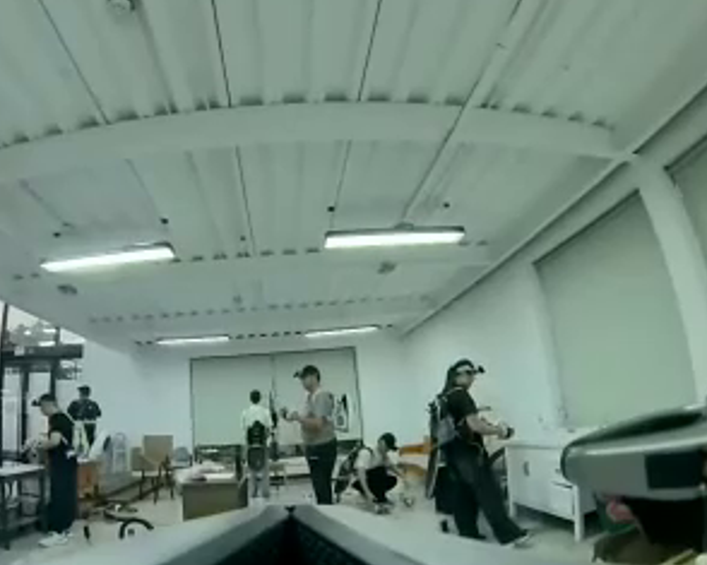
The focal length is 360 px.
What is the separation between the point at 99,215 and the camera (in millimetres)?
2392

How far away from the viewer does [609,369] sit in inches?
113.82

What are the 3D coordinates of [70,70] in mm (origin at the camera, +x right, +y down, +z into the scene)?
(-1288, -1073, 1300)

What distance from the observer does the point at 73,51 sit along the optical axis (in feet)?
4.010

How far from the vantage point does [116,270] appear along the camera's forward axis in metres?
3.227

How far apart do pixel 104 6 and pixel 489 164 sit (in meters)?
2.522

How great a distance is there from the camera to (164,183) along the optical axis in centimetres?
225.1

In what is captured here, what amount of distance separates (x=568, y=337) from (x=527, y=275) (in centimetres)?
76.4

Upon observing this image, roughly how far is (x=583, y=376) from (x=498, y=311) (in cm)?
128.0

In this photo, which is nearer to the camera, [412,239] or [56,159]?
[56,159]

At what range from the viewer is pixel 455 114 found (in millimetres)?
2081

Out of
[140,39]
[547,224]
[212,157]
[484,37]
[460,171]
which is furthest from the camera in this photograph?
[547,224]

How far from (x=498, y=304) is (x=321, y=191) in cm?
265.3

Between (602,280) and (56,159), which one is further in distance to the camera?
(602,280)

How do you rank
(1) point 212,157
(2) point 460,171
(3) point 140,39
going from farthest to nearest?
(2) point 460,171 > (1) point 212,157 > (3) point 140,39

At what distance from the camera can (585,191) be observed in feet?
8.876

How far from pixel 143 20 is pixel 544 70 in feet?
6.685

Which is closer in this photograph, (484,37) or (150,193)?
(484,37)

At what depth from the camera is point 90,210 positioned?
7.575 ft

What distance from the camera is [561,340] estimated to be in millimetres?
3456

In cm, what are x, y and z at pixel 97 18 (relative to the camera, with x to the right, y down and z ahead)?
(-101.2, -117.3, 113.3)

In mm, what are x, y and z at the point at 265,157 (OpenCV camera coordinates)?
(-542, -817, 2248)

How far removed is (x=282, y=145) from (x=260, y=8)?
2.942ft
